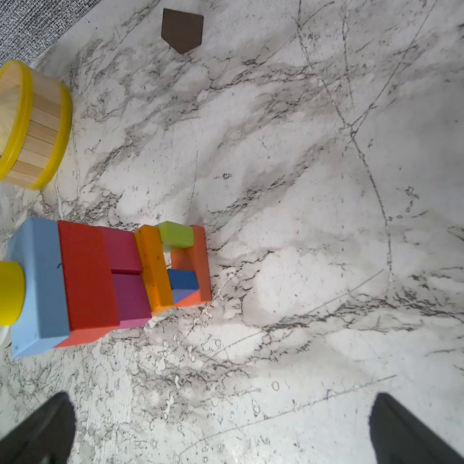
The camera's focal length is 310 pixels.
After turning the image a quarter turn clockwise, would the dark brown block at pixel [182, 25] sit below or above the blue block at pixel [40, 330]? -> Below.
To find the dark brown block at pixel [182, 25] in the image after spotting the blue block at pixel [40, 330], should I look left or right? -> Right.
Scrolling through this picture from its lower end, which of the dark brown block at pixel [182, 25] or the blue block at pixel [40, 330] do you come across first? -> The blue block.
If pixel rows were numbered from the bottom of the photo upward, which of the dark brown block at pixel [182, 25] or the blue block at pixel [40, 330] would sit on a higher-numbered row? -> The dark brown block.
